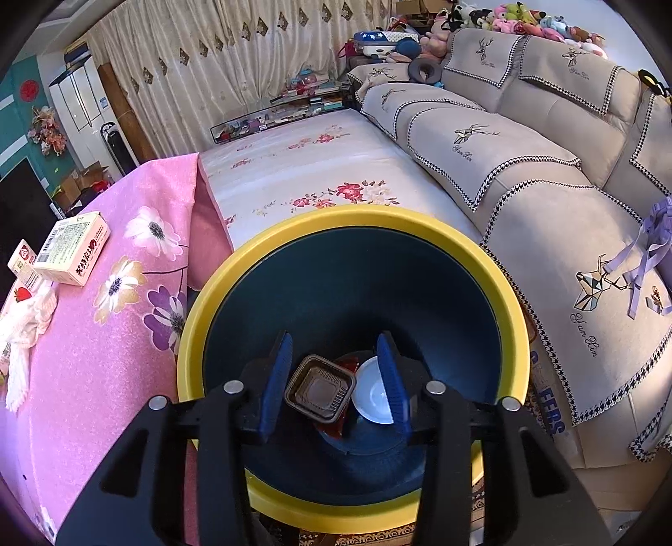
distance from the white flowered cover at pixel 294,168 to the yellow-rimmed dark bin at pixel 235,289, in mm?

1232 millimetres

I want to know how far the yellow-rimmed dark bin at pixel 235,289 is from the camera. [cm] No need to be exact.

20 centimetres

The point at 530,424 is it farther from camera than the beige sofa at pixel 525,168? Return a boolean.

false

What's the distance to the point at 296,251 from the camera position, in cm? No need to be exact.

22 centimetres

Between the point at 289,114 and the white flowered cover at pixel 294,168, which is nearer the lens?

the white flowered cover at pixel 294,168

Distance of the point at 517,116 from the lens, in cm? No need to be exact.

83 centimetres

